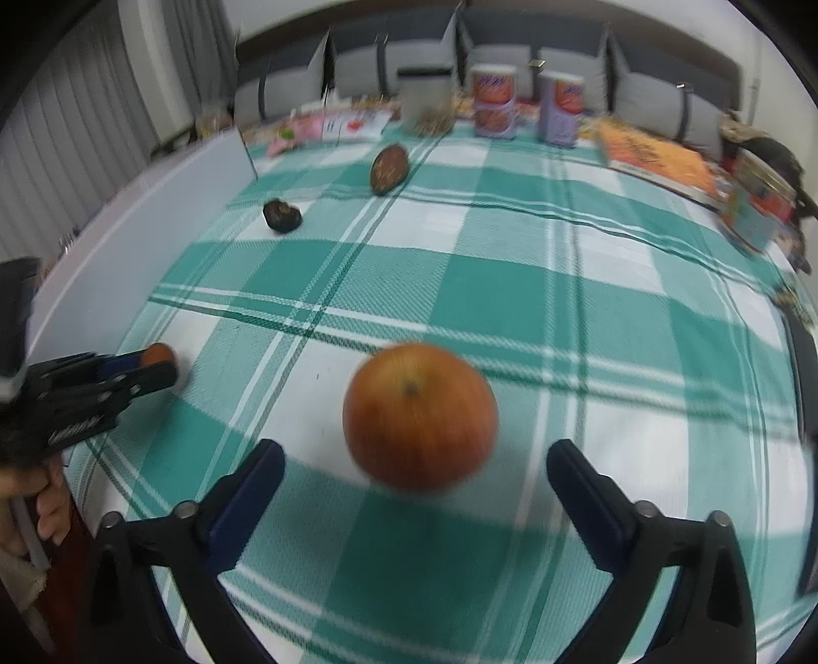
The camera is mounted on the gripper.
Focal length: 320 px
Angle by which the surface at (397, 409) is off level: 7°
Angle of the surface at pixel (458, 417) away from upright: 62°
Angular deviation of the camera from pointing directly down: 38°
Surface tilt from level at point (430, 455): 44°
